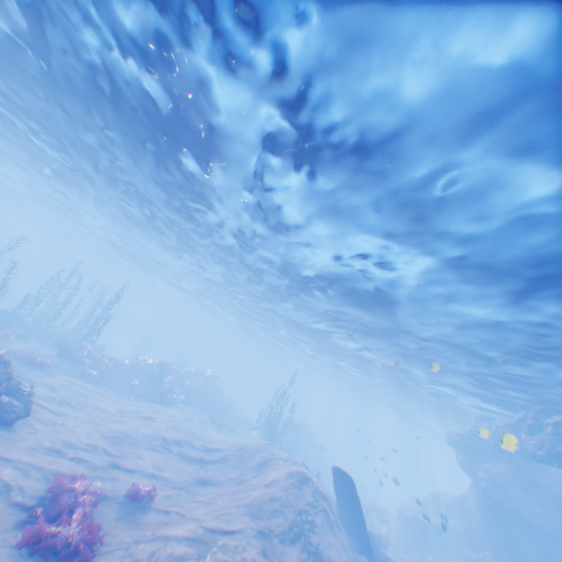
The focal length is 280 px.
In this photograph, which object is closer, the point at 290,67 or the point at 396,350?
the point at 290,67

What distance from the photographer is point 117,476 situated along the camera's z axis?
428 inches

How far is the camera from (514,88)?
5.59m

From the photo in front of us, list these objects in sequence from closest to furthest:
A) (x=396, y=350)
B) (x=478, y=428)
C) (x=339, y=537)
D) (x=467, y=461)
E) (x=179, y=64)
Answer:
(x=179, y=64) < (x=339, y=537) < (x=478, y=428) < (x=396, y=350) < (x=467, y=461)

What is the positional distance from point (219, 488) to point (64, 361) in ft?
58.3

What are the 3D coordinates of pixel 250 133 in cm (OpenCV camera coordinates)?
(-106, -515, 979)

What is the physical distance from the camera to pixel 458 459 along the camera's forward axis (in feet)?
81.6

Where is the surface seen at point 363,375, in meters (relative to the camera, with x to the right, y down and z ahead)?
(10.19, 11.72, 34.88)

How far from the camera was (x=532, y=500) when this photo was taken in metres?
19.2

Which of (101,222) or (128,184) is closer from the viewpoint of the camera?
(128,184)

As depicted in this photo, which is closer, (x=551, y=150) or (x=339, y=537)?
(x=551, y=150)

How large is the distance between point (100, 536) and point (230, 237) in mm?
14440

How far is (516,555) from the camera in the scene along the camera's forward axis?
1897cm

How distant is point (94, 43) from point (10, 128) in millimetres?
16485

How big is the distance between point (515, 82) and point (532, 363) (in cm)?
1413

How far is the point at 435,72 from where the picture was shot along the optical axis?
5.96 meters

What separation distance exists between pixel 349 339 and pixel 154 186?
19.2m

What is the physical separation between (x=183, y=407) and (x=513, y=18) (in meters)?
28.5

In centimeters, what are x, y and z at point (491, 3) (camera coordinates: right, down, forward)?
(359, -475, 480)

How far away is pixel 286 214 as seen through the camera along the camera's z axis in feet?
42.6

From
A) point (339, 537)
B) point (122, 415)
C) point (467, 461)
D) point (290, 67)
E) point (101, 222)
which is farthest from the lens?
point (101, 222)

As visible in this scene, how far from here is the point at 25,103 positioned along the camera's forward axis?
15602 mm

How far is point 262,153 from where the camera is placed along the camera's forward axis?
33.9 feet
